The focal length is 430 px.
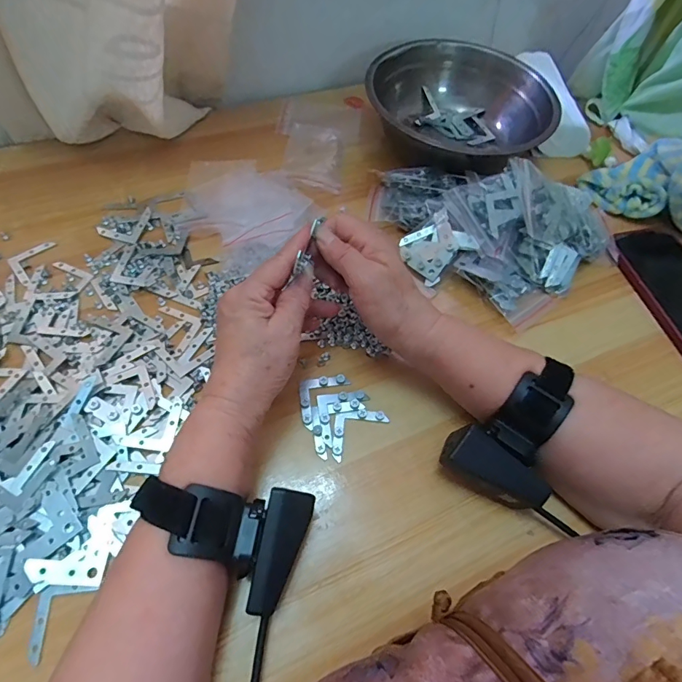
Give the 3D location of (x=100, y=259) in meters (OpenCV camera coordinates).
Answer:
(-0.228, -0.077, 0.405)

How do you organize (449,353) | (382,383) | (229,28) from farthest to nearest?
(229,28) > (382,383) > (449,353)

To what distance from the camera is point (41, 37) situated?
1.265 feet

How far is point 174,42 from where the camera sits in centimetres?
46.3

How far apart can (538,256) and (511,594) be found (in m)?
0.323

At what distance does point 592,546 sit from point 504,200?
31.5cm

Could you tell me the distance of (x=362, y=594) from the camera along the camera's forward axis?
28.0 centimetres

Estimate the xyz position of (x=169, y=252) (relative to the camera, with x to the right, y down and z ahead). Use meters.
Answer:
(-0.166, -0.086, 0.413)

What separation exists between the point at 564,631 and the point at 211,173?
0.479 metres

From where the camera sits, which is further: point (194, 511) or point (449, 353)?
point (449, 353)

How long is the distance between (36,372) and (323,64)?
1.645 ft

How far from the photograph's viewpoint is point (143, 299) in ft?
1.261

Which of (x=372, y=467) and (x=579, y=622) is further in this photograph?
(x=372, y=467)

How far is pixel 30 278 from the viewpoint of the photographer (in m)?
0.390

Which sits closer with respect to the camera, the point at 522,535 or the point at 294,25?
the point at 522,535

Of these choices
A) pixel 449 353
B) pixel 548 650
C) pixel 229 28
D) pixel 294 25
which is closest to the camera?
pixel 548 650

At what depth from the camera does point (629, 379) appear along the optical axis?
0.384 metres

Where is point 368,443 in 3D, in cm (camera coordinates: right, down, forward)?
(2.1, 7.9, 33.0)

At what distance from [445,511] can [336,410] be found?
4.27 inches

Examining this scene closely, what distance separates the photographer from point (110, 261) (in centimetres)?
40.4

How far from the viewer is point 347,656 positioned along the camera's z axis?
262mm

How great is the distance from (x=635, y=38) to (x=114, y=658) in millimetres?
740

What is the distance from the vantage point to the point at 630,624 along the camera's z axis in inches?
6.42
